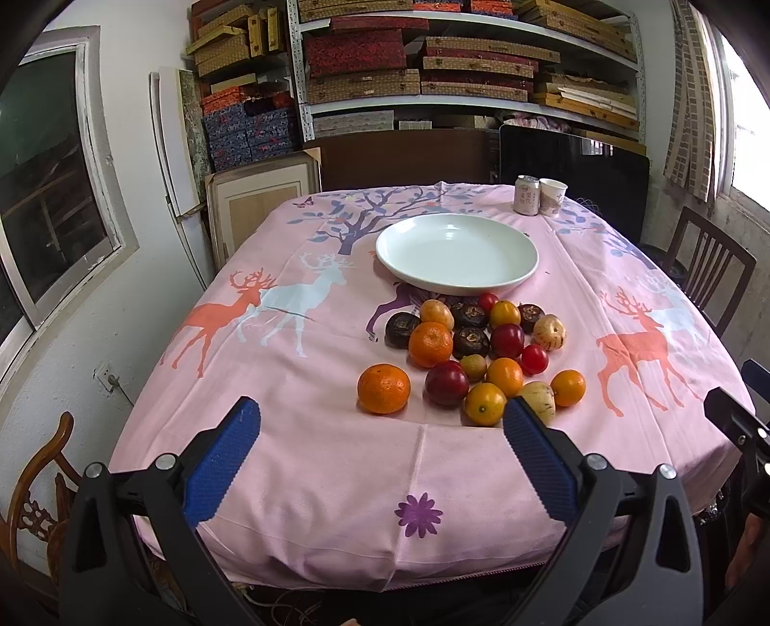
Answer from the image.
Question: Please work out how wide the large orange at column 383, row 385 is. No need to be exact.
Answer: I'd put it at 45 mm.

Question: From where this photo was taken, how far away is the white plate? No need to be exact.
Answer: Estimated at 473 mm.

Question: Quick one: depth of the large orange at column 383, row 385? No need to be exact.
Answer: Roughly 244 mm.

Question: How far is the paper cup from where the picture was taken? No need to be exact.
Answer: The depth is 566 mm.

